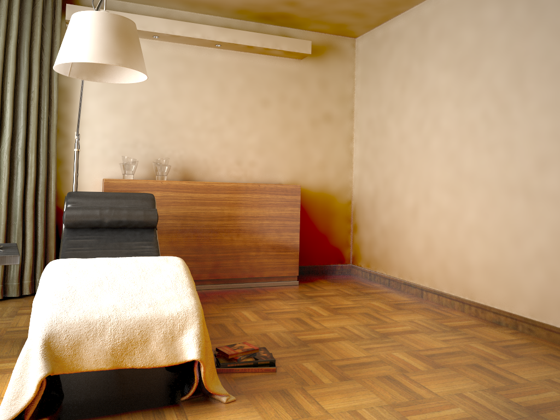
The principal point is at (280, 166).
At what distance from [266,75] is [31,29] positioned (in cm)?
207

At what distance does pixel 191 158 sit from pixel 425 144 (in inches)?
81.6

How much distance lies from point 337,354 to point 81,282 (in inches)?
52.9

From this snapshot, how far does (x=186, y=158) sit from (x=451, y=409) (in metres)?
3.13

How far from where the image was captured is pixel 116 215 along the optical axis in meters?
3.05

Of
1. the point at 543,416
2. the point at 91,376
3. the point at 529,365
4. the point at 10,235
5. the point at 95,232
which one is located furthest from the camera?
the point at 10,235

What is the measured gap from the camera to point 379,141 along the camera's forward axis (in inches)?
182

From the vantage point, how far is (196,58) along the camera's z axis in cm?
450

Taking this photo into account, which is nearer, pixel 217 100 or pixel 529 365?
pixel 529 365

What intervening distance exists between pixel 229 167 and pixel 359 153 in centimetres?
136

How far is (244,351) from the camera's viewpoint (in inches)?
90.2

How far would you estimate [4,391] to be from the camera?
196cm

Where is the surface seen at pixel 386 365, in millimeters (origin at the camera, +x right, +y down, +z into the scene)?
(523, 979, 2376)

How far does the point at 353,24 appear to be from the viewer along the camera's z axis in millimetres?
4691

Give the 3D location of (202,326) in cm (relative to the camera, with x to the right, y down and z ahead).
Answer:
(-30, 63, 189)

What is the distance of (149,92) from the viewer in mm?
4330

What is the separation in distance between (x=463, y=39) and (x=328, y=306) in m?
2.23

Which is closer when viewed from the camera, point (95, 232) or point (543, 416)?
point (543, 416)

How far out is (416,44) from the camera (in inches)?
164

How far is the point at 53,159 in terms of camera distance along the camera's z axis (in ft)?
12.5

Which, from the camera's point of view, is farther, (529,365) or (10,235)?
(10,235)

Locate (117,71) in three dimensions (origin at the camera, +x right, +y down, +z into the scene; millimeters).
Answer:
(-896, -524, 2659)

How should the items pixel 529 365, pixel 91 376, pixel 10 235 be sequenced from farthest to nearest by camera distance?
pixel 10 235 > pixel 529 365 > pixel 91 376
